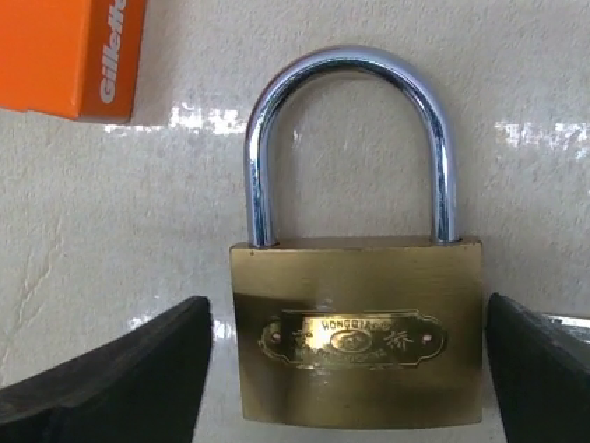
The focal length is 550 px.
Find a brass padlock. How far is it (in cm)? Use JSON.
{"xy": [358, 329], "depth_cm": 14.2}
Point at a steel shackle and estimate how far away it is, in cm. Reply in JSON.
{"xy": [379, 63], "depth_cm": 13.8}
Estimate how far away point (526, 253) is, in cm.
14.9
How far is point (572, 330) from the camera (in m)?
0.15
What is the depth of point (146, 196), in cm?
16.2
